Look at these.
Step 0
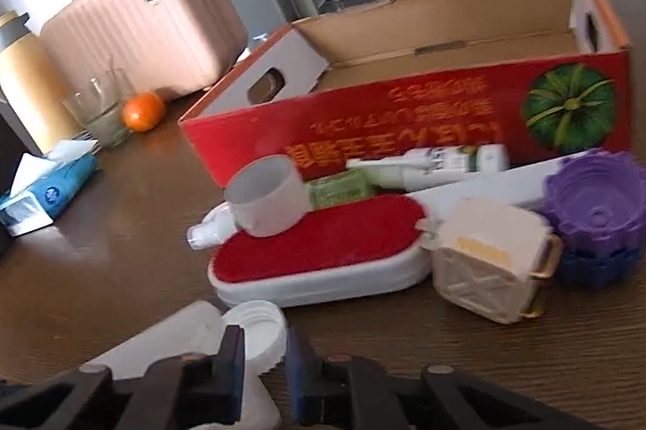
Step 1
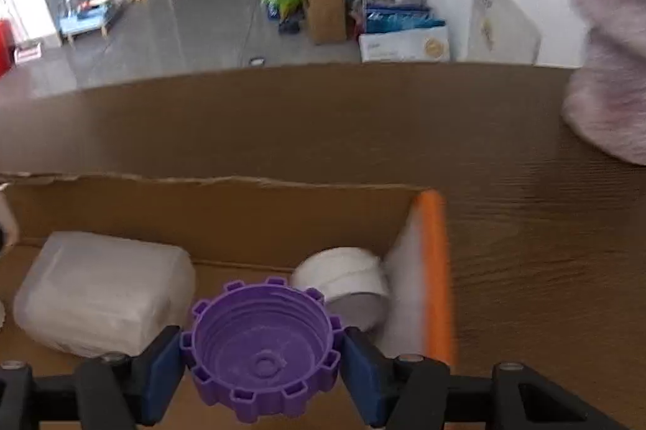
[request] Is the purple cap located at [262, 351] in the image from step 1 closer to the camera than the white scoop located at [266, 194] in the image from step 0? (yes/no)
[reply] yes
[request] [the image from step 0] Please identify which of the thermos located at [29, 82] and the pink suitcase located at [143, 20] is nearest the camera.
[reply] pink suitcase
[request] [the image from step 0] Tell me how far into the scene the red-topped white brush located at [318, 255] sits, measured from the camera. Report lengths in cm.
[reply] 23.6
